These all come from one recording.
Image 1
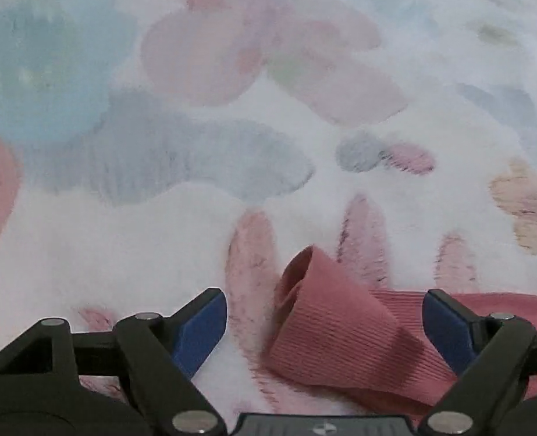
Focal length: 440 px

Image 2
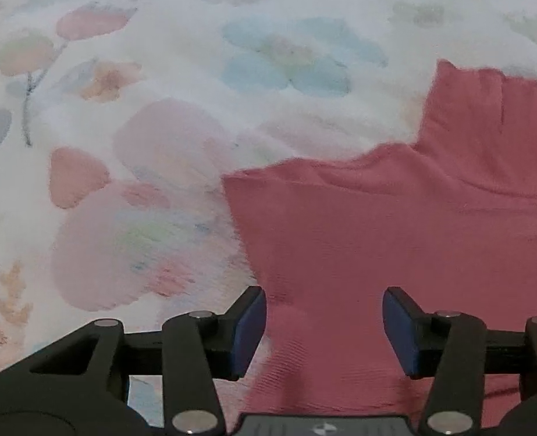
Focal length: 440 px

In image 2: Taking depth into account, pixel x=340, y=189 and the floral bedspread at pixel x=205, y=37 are 24.5 centimetres apart.
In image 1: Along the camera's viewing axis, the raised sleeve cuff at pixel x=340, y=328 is 15.1 centimetres out.
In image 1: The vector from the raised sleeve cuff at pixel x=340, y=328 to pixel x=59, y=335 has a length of 9.8 centimetres.
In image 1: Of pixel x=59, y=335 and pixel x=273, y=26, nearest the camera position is pixel x=59, y=335.
